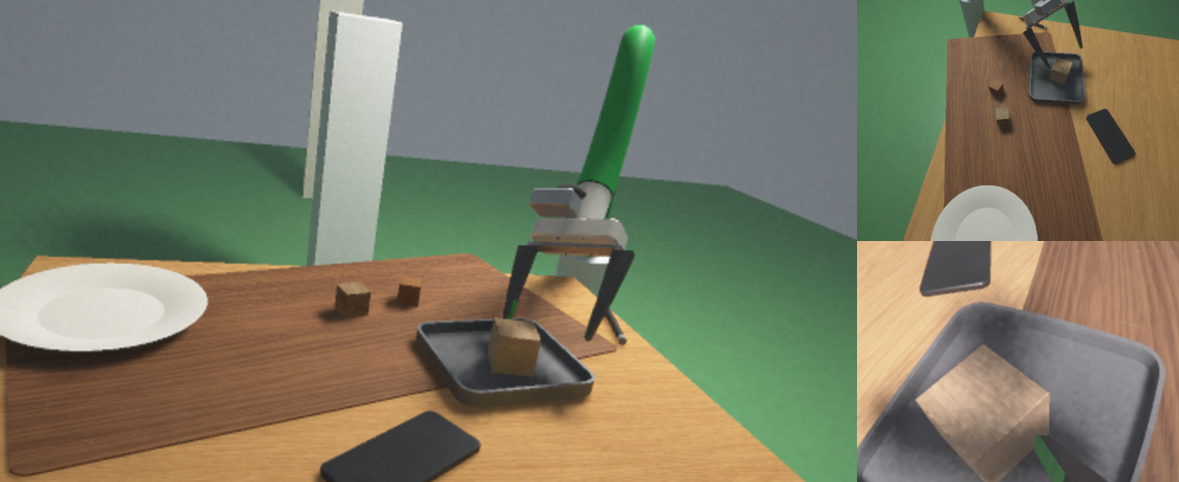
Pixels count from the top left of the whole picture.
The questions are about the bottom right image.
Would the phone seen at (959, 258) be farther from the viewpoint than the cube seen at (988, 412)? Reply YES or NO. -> YES
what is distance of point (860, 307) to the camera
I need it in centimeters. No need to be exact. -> 29 cm
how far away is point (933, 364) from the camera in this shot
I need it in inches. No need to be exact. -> 9 in
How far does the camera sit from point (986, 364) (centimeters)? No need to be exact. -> 16 cm
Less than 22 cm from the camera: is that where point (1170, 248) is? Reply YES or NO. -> NO
